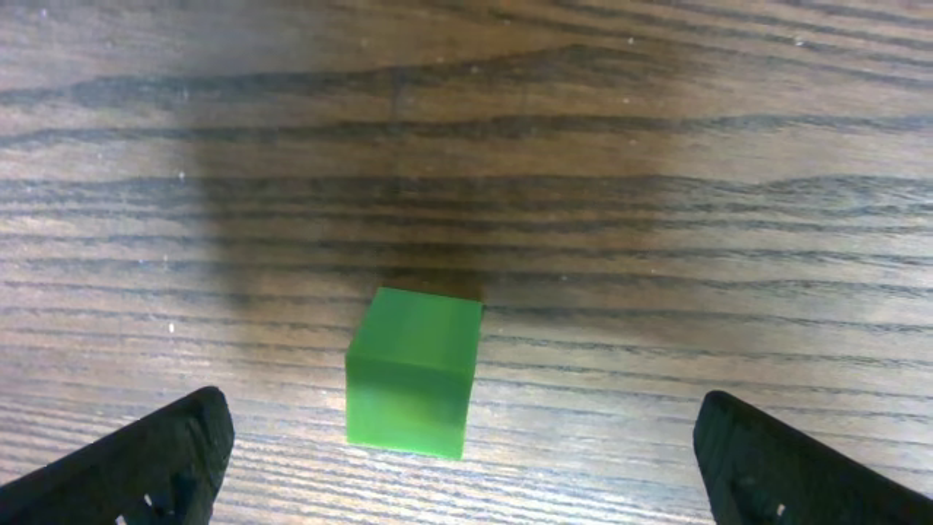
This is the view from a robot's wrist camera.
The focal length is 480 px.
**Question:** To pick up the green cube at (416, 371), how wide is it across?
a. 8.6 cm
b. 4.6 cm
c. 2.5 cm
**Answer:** c. 2.5 cm

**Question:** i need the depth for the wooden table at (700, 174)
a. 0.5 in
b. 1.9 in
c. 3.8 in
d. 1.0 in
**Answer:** c. 3.8 in

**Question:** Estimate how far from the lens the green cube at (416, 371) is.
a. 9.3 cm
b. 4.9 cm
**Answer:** a. 9.3 cm

